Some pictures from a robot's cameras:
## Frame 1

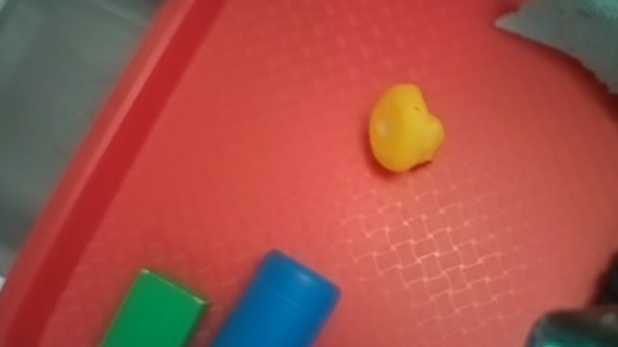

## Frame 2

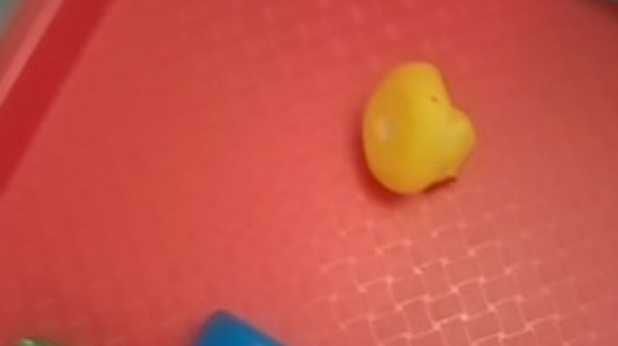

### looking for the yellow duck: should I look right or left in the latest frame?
right

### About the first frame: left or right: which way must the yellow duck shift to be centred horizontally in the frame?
left

